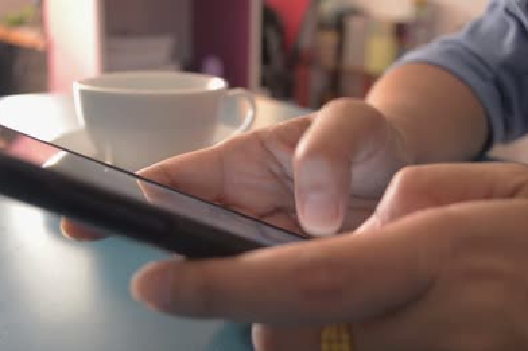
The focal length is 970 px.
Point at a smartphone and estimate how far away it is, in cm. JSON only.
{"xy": [100, 194], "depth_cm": 28.9}
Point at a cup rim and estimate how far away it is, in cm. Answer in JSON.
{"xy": [146, 92], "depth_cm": 53.2}
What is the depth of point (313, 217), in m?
0.37
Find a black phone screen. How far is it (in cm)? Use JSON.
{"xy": [123, 183], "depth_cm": 35.2}
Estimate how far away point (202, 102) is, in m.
0.55
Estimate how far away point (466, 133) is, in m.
0.62
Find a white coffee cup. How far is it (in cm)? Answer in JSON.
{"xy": [154, 114], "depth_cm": 53.3}
